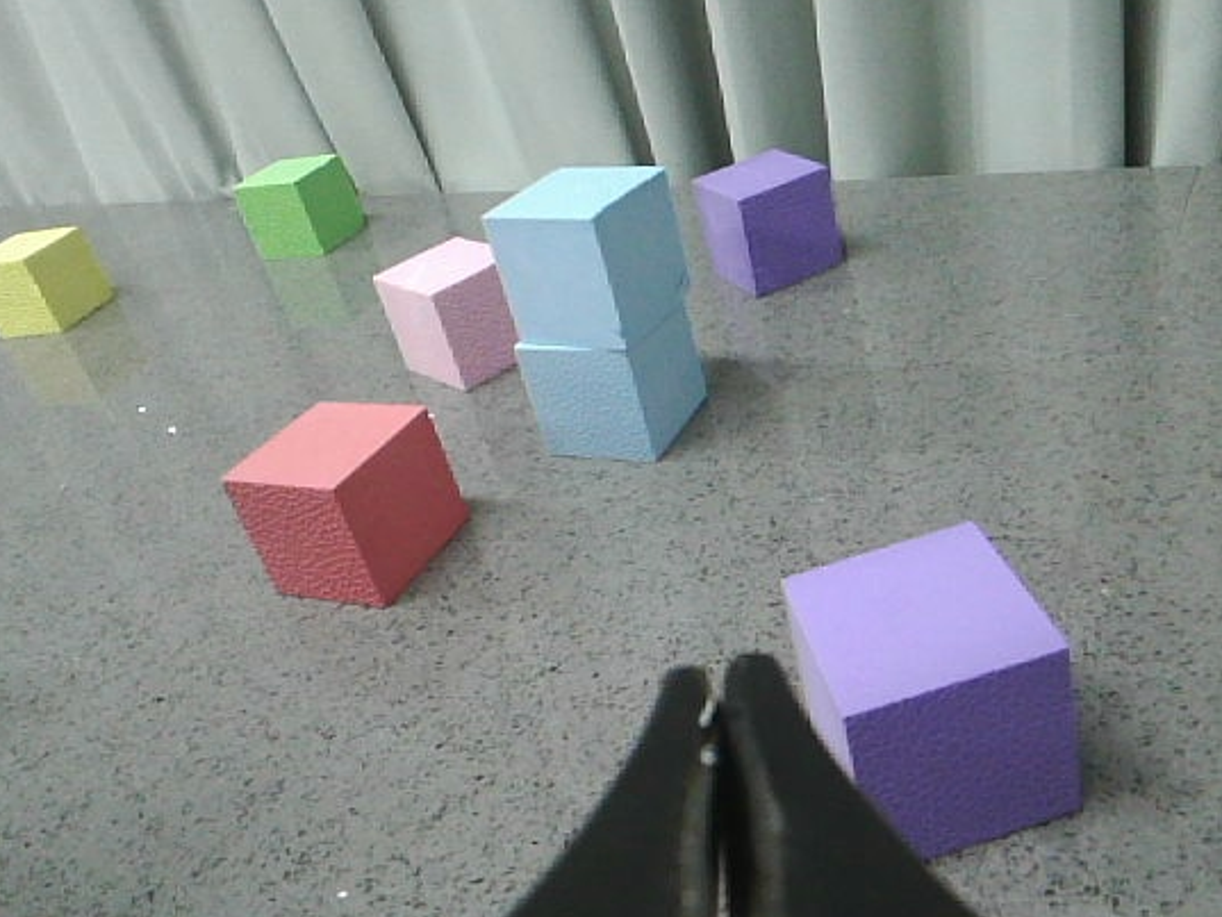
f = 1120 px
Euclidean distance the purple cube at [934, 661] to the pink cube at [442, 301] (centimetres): 38.7
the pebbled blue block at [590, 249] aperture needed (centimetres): 8.2
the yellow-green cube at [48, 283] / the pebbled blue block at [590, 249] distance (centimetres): 57.6
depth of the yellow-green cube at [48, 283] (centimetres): 83.3
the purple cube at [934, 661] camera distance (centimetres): 28.8
